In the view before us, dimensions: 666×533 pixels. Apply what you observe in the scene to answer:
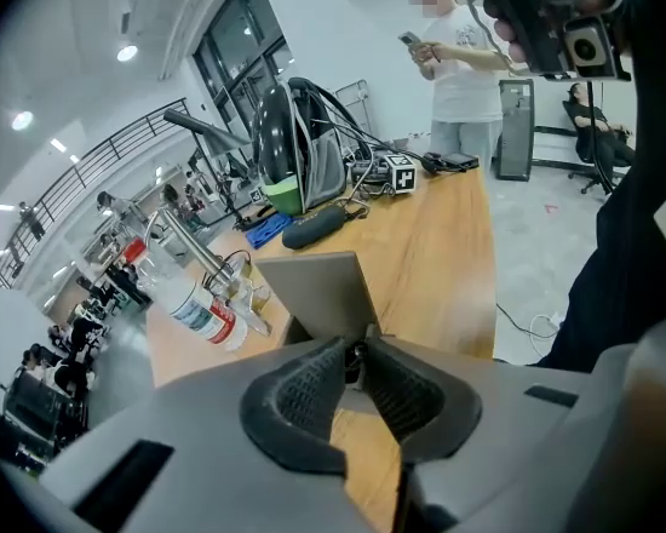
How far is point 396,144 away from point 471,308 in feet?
9.279

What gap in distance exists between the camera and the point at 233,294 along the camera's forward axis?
413 mm

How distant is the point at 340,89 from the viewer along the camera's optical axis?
1.994m

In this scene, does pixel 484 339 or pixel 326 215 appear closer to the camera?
pixel 484 339

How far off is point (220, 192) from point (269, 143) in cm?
29.9

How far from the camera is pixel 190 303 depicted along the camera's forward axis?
22.6 centimetres

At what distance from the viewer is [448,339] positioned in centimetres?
18.1

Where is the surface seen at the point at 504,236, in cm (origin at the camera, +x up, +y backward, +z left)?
(19.8, -100.0, -125.6)

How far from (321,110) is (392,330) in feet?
1.781

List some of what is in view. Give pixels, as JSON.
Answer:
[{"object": "grey box", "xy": [319, 294]}]

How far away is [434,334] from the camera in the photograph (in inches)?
7.58

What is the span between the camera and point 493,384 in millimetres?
46

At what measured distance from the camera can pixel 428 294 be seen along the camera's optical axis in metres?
0.231

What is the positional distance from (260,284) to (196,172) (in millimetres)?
5998

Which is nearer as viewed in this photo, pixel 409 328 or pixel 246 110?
pixel 409 328

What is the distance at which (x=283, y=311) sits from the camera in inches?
12.12

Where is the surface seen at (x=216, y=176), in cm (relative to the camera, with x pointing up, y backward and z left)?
(31.1, -55.9, 42.5)

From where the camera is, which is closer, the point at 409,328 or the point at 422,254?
the point at 409,328
